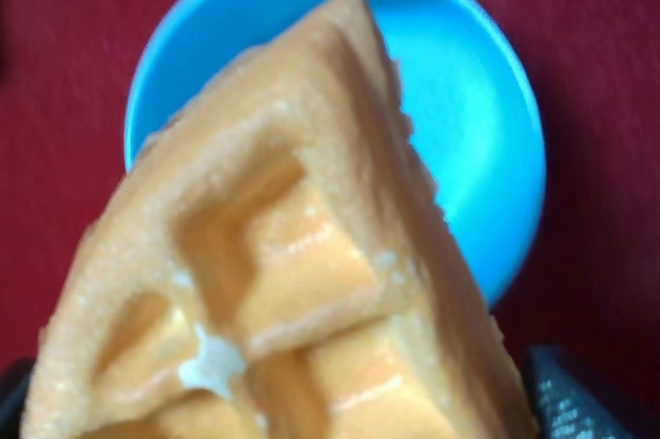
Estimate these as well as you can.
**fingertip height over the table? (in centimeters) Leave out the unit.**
15.0

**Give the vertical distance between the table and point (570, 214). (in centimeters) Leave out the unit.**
0.0

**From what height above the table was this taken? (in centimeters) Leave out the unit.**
25.3

